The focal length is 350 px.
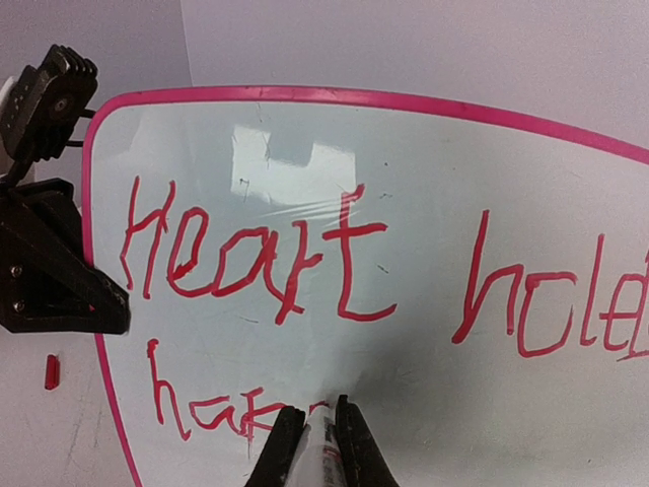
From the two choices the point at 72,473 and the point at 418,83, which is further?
the point at 418,83

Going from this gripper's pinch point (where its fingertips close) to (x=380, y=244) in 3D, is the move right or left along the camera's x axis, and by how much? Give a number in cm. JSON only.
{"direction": "right", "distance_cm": 1.9}

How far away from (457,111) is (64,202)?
0.199 meters

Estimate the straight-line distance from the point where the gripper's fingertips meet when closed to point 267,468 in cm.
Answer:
3.3

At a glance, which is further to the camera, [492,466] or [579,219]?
[492,466]

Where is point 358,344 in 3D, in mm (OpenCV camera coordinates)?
(16, 38, 127)

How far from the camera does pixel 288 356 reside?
0.133 meters

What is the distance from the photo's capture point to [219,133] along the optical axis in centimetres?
12.0

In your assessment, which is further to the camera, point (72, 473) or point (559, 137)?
point (72, 473)

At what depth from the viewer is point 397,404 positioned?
0.129 m

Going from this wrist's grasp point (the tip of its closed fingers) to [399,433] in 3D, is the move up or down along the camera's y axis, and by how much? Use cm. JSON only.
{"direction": "down", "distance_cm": 3.0}

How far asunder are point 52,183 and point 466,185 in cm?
22.4

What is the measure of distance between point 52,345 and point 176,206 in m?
0.347

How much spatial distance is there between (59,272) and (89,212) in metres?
0.032

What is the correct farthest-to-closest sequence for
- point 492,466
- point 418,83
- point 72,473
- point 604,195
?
point 418,83 > point 72,473 > point 492,466 > point 604,195

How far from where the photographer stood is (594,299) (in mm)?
106

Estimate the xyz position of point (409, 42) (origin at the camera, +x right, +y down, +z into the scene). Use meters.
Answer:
(0.125, -0.274, 0.409)

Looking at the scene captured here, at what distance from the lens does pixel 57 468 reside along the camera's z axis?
0.714 feet

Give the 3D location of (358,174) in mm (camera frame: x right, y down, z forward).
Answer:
(14, -23, 114)

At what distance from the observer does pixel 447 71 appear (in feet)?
1.329

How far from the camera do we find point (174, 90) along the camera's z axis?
12.0 centimetres

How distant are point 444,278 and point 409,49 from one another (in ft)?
1.365

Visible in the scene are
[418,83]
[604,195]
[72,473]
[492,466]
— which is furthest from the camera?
[418,83]

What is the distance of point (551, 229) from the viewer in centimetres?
10.5

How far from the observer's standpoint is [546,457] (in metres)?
0.121

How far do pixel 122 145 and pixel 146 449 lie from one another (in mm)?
170

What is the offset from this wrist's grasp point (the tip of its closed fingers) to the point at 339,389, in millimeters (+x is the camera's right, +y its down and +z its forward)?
(7, 7, 39)
